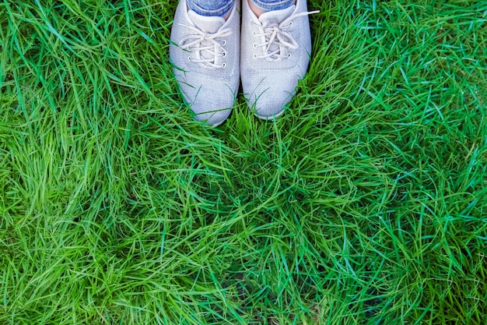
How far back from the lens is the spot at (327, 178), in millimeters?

771 mm.

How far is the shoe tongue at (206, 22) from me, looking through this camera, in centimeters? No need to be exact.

76 cm.

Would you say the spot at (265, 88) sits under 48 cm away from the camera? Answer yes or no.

No.

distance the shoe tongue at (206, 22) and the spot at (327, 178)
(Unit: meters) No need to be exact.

0.29 m.

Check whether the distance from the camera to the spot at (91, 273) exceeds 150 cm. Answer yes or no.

No.

